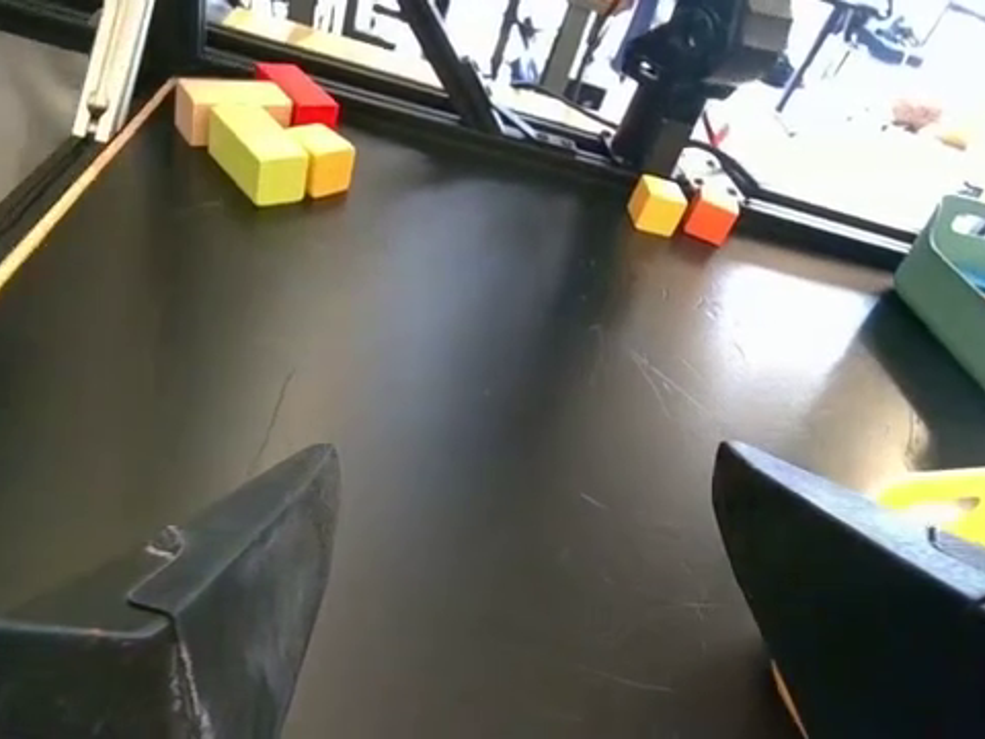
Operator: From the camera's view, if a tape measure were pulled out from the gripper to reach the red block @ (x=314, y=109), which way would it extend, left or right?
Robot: left
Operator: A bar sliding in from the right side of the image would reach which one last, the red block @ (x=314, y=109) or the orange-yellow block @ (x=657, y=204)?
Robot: the red block
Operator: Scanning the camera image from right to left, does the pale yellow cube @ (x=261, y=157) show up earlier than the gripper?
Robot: no
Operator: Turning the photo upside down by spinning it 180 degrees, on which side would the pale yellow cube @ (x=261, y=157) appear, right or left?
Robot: right
